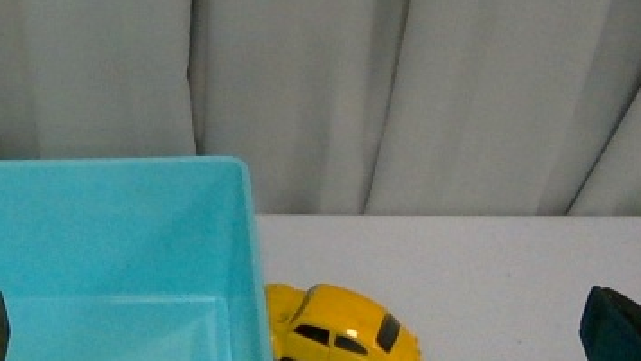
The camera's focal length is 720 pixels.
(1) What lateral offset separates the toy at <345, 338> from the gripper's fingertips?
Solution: right 6.0 centimeters
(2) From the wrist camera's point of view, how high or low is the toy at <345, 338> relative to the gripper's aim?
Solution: down 21.5 centimeters
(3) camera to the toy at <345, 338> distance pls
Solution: roughly 38.7 centimeters
